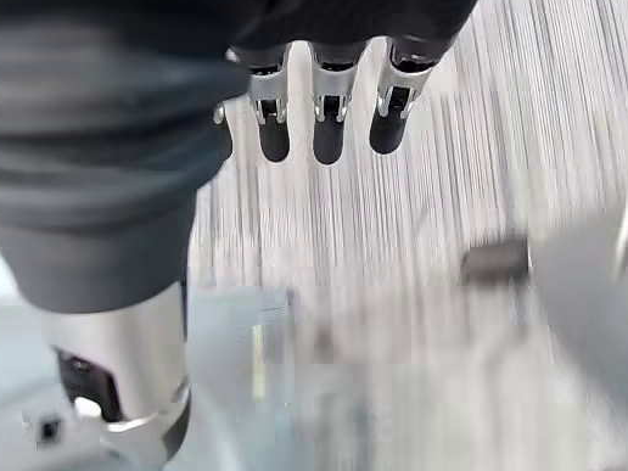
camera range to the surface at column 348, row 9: 3 inches
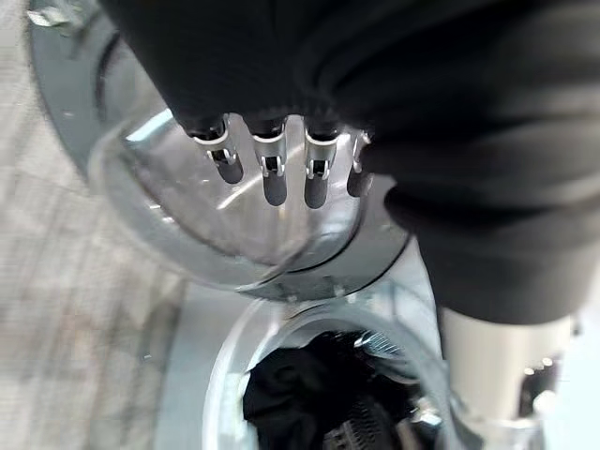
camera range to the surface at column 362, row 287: 14 inches
